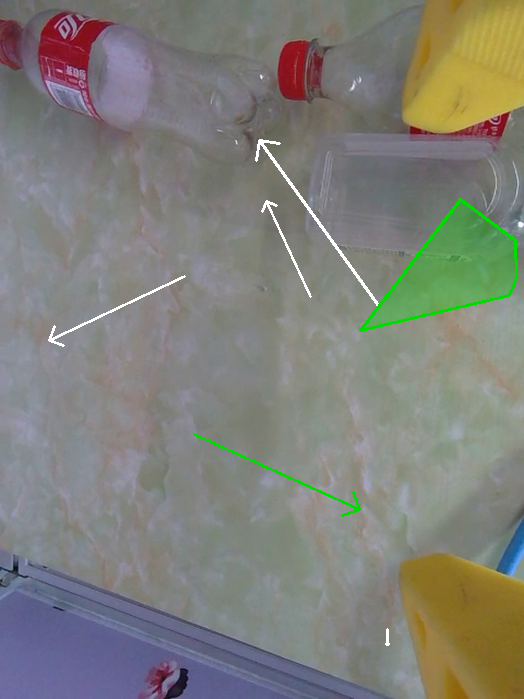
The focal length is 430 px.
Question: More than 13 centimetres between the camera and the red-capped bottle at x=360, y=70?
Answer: yes

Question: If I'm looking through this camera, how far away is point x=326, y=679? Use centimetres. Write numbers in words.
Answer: thirty-two centimetres

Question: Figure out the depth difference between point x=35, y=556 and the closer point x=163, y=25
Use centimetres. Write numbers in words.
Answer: eight centimetres

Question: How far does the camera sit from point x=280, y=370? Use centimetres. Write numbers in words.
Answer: thirty centimetres

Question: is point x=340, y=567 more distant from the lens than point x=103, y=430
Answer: no

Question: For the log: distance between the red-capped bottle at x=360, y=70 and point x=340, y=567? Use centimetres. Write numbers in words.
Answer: thirty-one centimetres

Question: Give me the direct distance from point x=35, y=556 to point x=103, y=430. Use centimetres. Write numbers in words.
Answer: fifteen centimetres

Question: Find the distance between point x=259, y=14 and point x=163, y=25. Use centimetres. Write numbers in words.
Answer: eight centimetres

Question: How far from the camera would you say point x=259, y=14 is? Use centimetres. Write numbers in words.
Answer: twenty-nine centimetres

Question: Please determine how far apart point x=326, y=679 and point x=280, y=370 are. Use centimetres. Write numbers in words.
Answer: twenty-three centimetres

